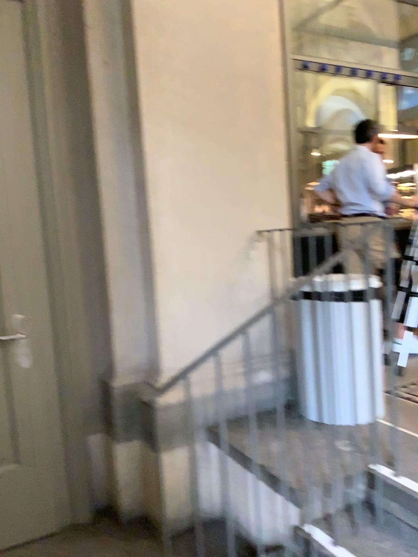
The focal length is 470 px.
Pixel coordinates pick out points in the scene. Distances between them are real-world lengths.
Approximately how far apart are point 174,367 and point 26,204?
43.1 inches

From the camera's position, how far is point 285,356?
103 inches

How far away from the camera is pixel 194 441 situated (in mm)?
2336

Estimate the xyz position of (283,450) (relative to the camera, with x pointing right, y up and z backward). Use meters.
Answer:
(0.33, -0.78, -2.09)

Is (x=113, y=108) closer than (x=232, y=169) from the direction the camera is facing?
Yes

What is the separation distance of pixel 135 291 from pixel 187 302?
0.92 ft

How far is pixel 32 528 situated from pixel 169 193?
5.98ft

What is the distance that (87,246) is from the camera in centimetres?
255

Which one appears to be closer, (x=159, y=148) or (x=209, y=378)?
(x=159, y=148)

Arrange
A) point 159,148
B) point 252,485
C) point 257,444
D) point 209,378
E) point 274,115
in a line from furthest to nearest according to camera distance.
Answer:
point 274,115
point 209,378
point 159,148
point 257,444
point 252,485

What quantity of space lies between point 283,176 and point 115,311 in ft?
4.08

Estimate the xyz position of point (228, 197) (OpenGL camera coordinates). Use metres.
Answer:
(0.10, 0.43, -2.56)

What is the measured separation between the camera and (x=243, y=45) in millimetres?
2557

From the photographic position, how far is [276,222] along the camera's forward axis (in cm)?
278

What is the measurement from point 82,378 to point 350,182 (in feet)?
7.86

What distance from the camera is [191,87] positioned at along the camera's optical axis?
2416 mm

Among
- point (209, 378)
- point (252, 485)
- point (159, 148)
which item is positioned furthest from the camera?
point (209, 378)

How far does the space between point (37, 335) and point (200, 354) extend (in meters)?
0.84

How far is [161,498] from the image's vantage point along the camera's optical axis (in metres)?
2.32

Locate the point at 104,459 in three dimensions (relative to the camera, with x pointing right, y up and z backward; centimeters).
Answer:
(-56, -97, -249)

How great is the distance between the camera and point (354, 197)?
353 cm

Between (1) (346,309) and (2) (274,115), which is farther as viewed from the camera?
(2) (274,115)

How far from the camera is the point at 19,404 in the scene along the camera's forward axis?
230 cm
